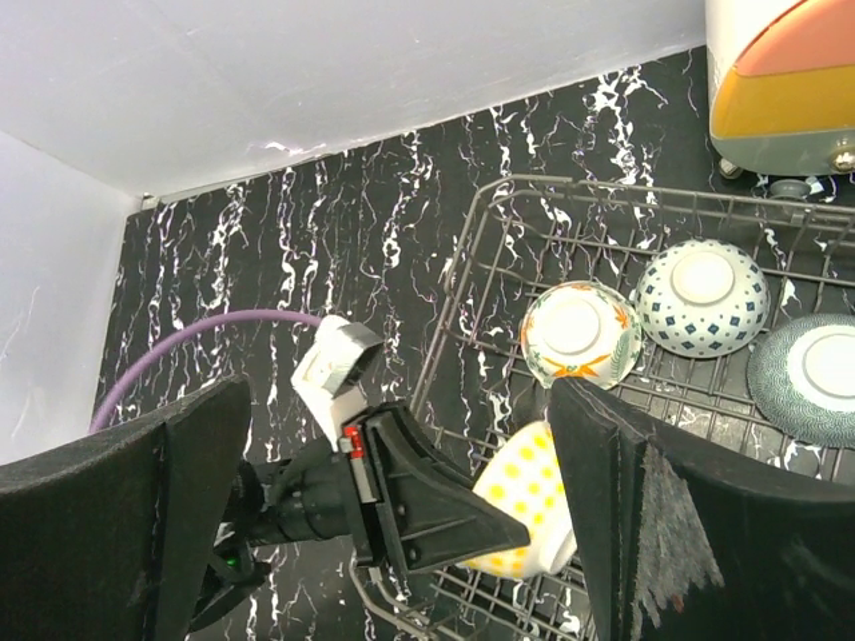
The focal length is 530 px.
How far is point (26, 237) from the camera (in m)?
0.82
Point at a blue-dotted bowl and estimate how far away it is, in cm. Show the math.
Pixel: (702, 294)
Edges: (702, 239), (702, 357)
Span in the image = 357 - 239 = 118 px
Physical span ≈ 10.8 cm
Distance = focal length * physical span / span in the image = 530 * 10.8 / 118 = 48.5 cm
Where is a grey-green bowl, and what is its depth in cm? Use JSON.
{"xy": [803, 419], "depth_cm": 42.2}
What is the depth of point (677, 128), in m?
0.57
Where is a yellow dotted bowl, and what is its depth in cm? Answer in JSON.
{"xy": [521, 481], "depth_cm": 33.6}
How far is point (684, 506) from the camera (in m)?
0.08
